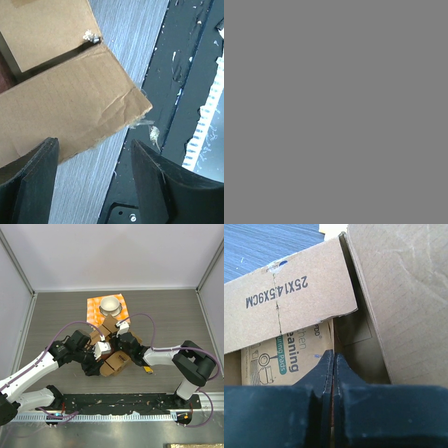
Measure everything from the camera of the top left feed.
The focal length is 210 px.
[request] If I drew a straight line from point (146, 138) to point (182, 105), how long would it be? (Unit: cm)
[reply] Straight line: 7.2 centimetres.
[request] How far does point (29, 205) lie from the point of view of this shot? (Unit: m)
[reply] Close to 0.082 metres.
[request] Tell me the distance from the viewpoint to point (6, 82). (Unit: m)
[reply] Looks like 0.191 metres.
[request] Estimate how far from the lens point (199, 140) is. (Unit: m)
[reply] Its depth is about 0.333 metres.
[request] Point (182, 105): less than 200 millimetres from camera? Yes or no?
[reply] no
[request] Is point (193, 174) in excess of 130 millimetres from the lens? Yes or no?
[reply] no
